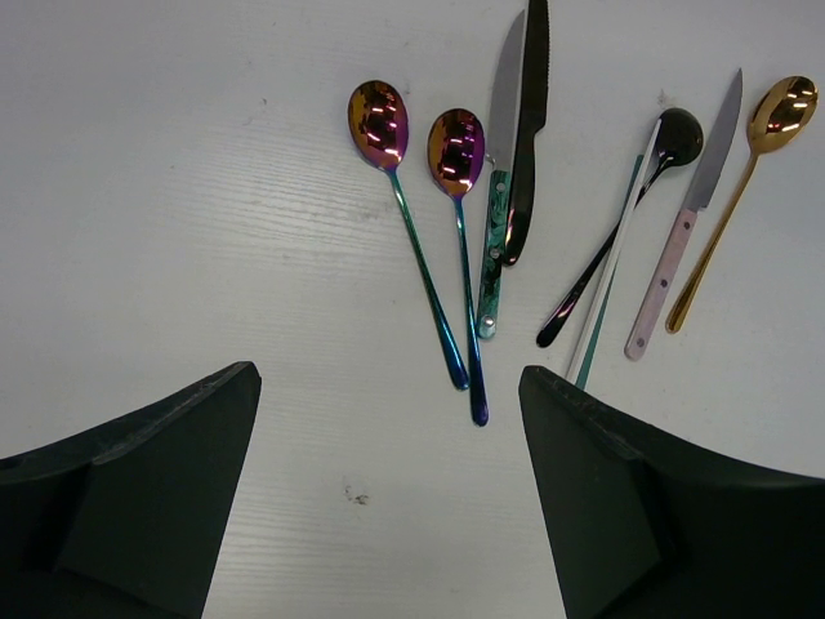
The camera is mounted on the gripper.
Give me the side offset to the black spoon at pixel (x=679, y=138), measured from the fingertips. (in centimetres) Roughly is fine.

20 centimetres right

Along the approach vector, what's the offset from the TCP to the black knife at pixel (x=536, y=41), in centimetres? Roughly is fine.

29 centimetres

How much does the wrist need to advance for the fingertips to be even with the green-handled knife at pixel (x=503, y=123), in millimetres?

243 millimetres

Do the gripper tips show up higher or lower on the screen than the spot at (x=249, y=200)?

Lower

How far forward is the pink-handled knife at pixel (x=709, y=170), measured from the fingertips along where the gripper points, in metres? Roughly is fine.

0.23 metres

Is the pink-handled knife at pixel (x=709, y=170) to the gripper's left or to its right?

Right

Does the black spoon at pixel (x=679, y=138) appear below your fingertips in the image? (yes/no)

No

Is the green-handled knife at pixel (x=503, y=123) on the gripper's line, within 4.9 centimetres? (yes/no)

No

